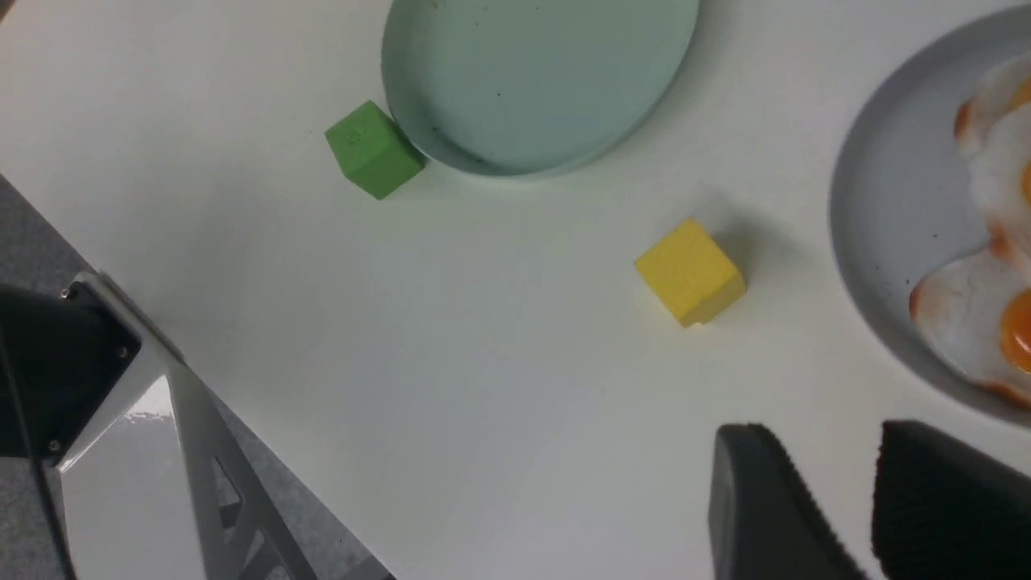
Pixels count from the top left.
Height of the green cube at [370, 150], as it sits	35 mm.
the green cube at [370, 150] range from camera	404 mm.
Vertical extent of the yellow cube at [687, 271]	35 mm.
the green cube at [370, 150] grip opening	47 mm.
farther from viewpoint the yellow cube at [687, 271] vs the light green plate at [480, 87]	The light green plate.
